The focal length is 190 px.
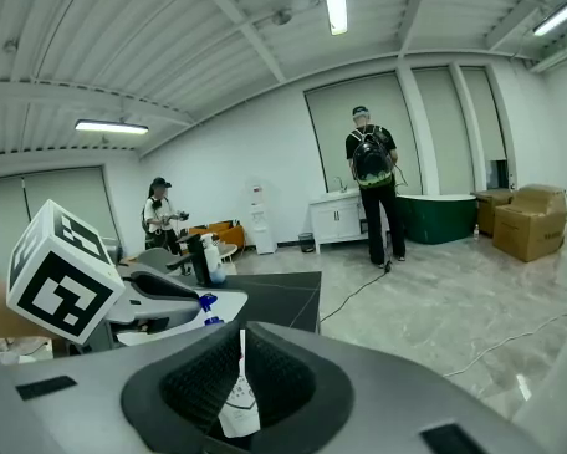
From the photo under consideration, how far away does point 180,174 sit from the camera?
373.1cm

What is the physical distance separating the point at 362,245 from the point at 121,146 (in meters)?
5.465

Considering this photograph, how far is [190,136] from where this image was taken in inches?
137.35

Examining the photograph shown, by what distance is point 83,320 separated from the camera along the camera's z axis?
0.080 meters

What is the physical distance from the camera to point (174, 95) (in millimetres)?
2398

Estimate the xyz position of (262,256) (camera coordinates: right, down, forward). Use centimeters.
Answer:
(-35.2, 52.9, 327.8)

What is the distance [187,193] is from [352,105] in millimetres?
3742

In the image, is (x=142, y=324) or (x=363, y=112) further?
(x=363, y=112)

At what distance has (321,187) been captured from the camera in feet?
10.607

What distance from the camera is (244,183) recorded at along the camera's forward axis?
3.474m

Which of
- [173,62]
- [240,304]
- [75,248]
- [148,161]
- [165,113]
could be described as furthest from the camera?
[148,161]

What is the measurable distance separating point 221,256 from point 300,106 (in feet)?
9.261

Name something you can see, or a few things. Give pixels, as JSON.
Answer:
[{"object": "white slip", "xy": [239, 406]}]

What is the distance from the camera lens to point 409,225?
2624 mm

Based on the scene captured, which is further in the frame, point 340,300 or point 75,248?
point 340,300

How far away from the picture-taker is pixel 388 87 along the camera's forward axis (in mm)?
2730

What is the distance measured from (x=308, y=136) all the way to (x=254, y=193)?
137.3cm

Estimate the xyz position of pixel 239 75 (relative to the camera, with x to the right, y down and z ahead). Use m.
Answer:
(-0.600, -2.467, 2.498)
